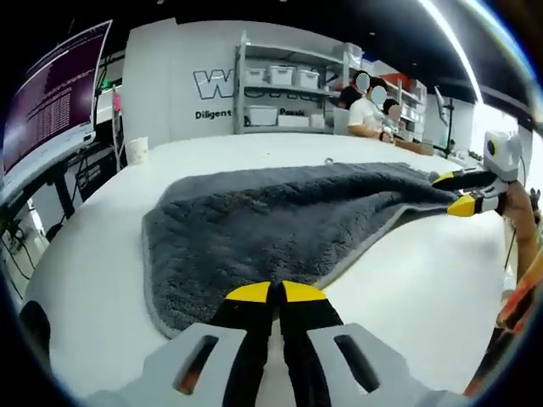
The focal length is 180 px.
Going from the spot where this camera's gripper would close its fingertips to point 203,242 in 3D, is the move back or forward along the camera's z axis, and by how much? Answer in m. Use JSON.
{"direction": "forward", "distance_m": 0.029}

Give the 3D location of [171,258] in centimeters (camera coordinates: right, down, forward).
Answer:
(-8.9, 4.7, 13.2)

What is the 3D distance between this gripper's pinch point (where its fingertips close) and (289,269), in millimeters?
17

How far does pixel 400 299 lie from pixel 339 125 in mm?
1903

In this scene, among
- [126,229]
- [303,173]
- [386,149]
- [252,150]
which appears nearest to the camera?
[126,229]

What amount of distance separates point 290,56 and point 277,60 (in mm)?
292

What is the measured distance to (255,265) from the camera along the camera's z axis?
13.6 centimetres

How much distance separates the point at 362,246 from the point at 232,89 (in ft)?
9.10

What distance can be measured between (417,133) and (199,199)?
522.1 cm

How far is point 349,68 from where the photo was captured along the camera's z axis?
6.745 ft

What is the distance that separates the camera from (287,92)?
2.48 metres

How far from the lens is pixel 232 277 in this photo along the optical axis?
124 millimetres

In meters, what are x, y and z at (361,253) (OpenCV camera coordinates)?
(0.084, 0.049, 0.156)

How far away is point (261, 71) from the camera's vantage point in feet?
6.04

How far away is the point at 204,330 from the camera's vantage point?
2.05 inches

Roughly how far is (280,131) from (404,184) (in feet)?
7.54

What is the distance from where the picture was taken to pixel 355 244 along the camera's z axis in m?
0.16

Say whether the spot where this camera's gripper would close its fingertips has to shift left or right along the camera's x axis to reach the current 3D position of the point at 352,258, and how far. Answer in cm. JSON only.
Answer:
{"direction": "right", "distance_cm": 7.2}

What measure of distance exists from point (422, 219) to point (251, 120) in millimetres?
2345

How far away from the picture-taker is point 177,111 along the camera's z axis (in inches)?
79.44

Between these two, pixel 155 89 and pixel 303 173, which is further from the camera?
pixel 155 89

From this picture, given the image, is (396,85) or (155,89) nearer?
(155,89)

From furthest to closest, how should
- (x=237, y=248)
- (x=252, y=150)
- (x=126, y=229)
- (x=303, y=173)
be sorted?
(x=252, y=150)
(x=303, y=173)
(x=126, y=229)
(x=237, y=248)

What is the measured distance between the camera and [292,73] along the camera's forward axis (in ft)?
5.95

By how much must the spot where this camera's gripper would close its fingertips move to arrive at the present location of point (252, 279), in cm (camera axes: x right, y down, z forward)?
(-1.4, 0.6, 0.0)

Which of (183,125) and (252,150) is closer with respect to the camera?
(252,150)

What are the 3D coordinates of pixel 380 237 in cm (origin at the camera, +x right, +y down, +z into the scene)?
(12.0, 3.9, 17.8)
